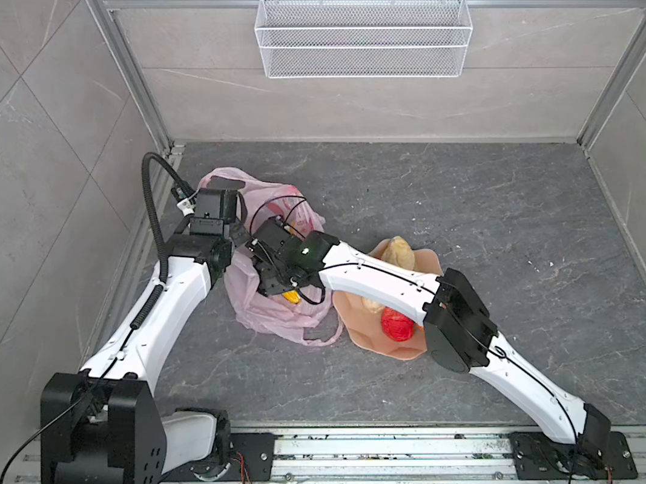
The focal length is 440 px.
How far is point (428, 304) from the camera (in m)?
0.590
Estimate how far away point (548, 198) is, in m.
1.115
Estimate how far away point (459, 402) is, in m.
0.811
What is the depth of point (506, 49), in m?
1.052
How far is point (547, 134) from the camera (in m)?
1.270
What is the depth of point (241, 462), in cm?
73.7
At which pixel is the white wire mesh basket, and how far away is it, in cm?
(295, 43), 102.3 cm
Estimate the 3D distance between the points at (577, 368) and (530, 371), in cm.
27.9
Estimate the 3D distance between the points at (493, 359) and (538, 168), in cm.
69.4
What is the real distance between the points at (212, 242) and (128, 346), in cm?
17.7
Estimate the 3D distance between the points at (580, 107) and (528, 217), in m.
0.360
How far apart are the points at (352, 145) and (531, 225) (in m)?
0.506
